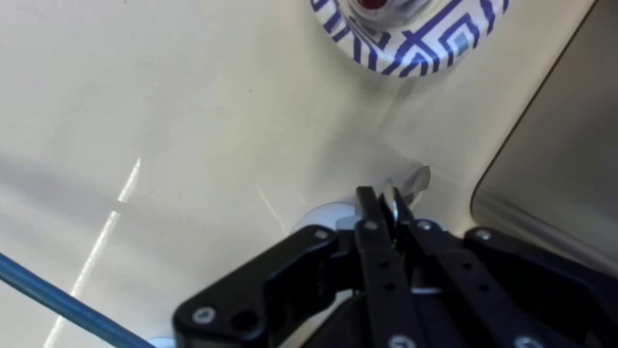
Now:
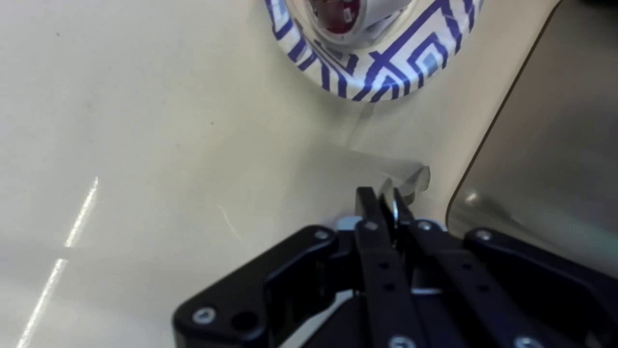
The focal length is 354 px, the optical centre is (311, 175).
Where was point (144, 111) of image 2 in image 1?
[193, 77]
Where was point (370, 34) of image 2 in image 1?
[404, 12]
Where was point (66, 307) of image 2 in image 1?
[118, 249]
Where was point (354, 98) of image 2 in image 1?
[383, 72]
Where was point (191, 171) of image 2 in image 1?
[230, 135]
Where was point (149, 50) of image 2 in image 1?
[200, 22]
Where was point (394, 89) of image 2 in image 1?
[423, 65]
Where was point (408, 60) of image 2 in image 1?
[440, 39]
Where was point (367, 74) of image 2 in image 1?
[397, 50]
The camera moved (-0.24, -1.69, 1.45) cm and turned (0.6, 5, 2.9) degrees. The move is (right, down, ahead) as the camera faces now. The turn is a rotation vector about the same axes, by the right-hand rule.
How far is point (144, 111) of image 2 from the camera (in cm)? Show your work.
Match in image 1: (193, 77)
Lens distortion: small
Without the rotation = (193, 77) rotated by (-0.6, -5, -2.9) degrees = (153, 85)
Parallax in y = 85 - 111 = -26 px
Pixels from centre = 85 - 175 = -90 px
Depth = (focal length × move down - pixels from centre × move ahead) / parallax = (354 × (-1.69) - (-90) × 1.45) / (-26) = (-598.26 - (-130.5)) / (-26) = -467.76 / (-26) = 18.0 cm
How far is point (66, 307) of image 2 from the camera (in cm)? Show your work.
Match in image 1: (118, 249)
Lens distortion: small
Without the rotation = (118, 249) rotated by (-0.6, -5, -2.9) degrees = (80, 268)
Parallax in y = 268 - 307 = -39 px
Pixels from centre = 268 - 175 = 93 px
Depth = (focal length × move down - pixels from centre × move ahead) / parallax = (354 × (-1.69) - 93 × 1.45) / (-39) = (-598.26 - 134.85) / (-39) = -733.11 / (-39) = 18.8 cm
